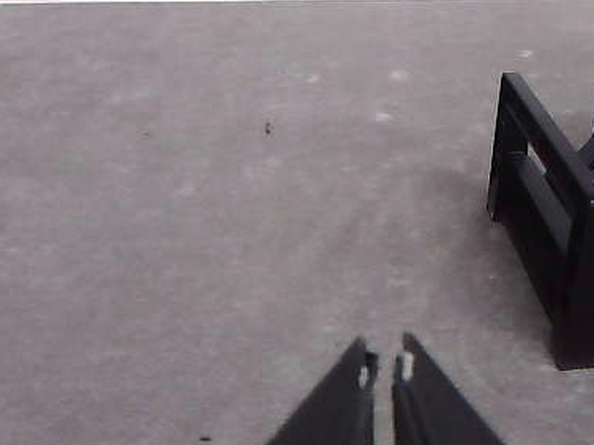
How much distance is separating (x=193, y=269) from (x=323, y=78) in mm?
240

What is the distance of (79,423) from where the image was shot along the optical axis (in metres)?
0.279

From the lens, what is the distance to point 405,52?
0.574 meters

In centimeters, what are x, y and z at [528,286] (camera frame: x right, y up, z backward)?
(10.7, -3.0, -32.4)

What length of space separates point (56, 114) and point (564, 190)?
0.364 m

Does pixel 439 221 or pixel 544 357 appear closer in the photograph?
pixel 544 357

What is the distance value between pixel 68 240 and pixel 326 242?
0.424 feet

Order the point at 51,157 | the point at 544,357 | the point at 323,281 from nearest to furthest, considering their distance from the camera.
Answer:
the point at 544,357 → the point at 323,281 → the point at 51,157

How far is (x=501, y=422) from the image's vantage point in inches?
10.27

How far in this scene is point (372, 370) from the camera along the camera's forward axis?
0.110 meters

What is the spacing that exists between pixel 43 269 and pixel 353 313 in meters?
0.151

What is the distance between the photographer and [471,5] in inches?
26.30

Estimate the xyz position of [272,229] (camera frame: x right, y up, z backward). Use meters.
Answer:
(-0.012, -0.004, -0.375)

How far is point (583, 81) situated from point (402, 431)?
1.568 feet

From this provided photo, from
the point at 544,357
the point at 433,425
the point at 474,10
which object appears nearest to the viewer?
the point at 433,425

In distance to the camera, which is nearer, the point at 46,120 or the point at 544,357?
the point at 544,357

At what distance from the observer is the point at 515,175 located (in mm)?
336

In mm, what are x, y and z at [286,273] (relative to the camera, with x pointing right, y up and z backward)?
(-5, -24, -344)

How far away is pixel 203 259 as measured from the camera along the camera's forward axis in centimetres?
35.7

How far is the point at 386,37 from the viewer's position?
60.9cm

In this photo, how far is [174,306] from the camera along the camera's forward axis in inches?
12.97

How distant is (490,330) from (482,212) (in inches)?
3.68

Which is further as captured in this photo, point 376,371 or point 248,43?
point 248,43
